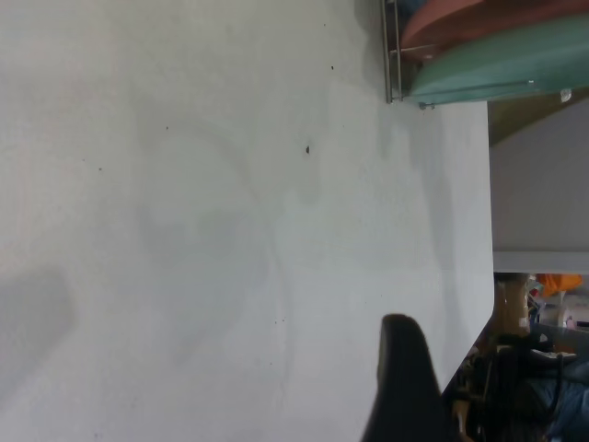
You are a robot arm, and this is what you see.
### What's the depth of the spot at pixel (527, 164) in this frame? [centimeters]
151.5cm.

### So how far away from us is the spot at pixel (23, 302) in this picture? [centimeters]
17.7cm.

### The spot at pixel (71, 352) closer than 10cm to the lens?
No.

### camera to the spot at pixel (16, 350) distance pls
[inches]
6.9in.

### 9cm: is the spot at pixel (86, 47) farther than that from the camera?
Yes.

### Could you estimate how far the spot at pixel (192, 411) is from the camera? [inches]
9.7in.

